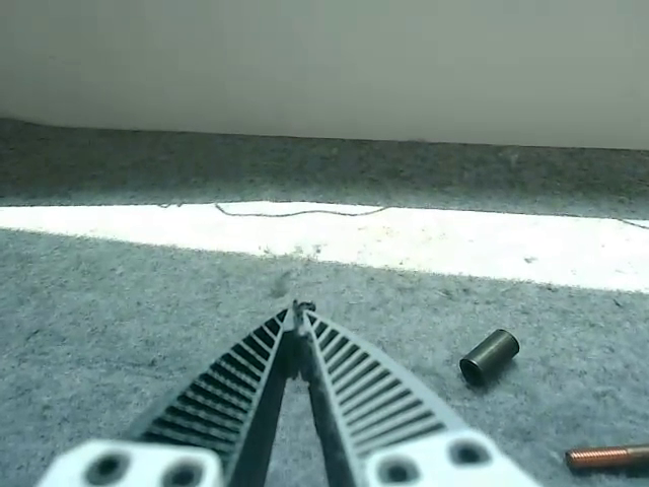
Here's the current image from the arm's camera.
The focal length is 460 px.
the bolt near (608,458) depth:
228 mm
the sleeve near (489,355) longest visible dimension:
38 mm
the sleeve near (489,355) camera depth:
264 mm
